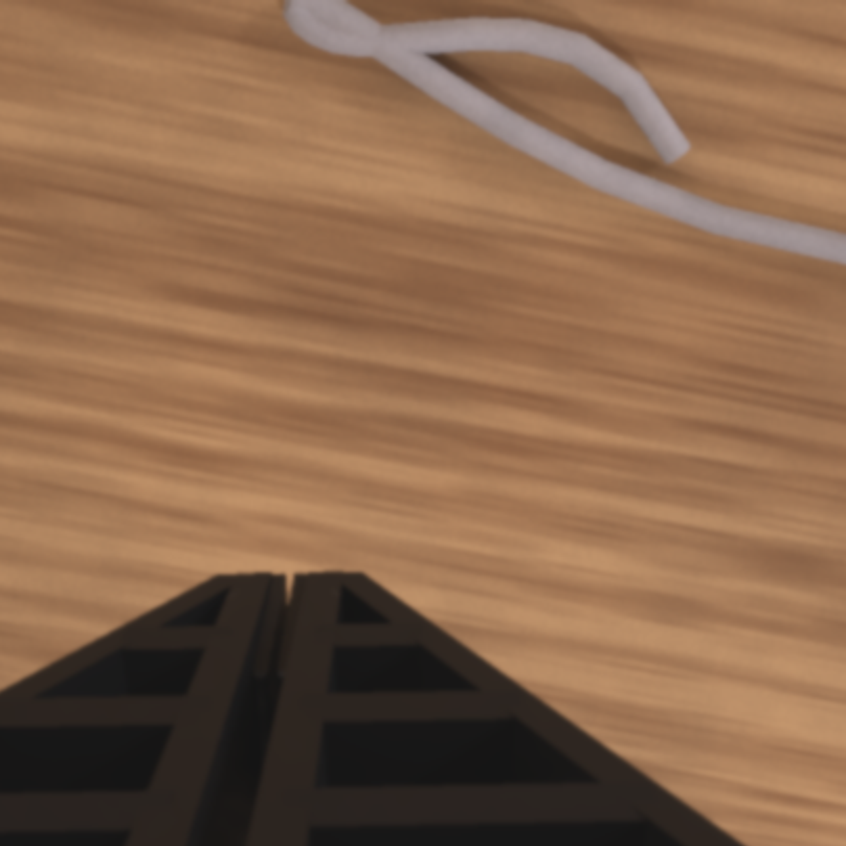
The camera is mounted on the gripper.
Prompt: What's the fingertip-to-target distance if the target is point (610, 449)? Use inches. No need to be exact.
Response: 5 inches

